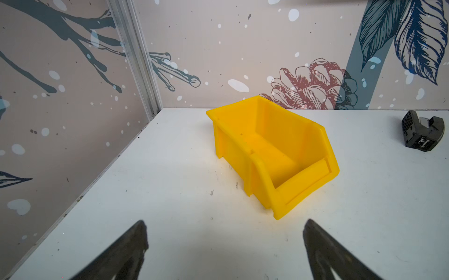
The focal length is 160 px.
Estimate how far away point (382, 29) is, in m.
0.362
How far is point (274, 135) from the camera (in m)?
0.302
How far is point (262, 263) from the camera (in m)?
0.169
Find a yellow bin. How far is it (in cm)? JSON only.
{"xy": [276, 148], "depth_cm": 30.7}
